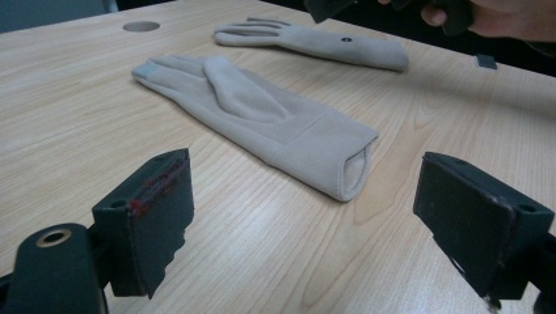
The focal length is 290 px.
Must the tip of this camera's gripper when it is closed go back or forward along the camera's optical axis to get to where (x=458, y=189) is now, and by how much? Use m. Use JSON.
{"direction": "back", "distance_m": 0.034}

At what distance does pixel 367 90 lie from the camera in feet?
0.977

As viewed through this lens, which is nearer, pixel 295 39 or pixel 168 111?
pixel 168 111

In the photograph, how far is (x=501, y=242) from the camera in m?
0.066

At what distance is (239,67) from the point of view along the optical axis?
1.055ft

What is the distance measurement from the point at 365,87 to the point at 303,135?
0.119 meters

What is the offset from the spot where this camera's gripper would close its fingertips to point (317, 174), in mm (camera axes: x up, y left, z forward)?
(-4, -18, 82)

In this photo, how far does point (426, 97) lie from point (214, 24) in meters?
0.320

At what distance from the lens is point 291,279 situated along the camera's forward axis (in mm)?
141

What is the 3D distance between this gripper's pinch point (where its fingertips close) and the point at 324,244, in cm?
6.2

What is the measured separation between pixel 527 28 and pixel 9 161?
419 millimetres

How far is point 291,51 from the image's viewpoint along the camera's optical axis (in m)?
0.368

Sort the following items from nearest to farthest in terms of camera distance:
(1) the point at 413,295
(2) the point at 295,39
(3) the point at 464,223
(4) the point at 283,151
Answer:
1. (3) the point at 464,223
2. (1) the point at 413,295
3. (4) the point at 283,151
4. (2) the point at 295,39

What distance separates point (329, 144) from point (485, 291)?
6.21 inches

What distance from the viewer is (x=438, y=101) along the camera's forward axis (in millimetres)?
291

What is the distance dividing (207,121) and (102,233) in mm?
176

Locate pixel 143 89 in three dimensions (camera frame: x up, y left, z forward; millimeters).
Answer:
(65, 129, 272)

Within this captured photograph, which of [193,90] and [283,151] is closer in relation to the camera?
[283,151]

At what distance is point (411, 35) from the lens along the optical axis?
0.467 metres

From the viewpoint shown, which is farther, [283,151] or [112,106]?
[112,106]

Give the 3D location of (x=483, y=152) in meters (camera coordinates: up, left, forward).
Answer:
(0.004, -0.167, 0.230)

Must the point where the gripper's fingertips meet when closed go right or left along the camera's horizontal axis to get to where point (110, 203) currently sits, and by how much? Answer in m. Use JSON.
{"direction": "left", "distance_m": 0.048}

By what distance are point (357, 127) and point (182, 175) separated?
18.3 centimetres

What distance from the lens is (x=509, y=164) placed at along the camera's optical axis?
0.221 m

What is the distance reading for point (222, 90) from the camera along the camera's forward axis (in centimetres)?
25.2

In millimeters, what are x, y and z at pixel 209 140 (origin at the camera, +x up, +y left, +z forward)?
(13, 53, 219)

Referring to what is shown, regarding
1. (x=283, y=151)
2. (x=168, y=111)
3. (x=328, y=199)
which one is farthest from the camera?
(x=168, y=111)
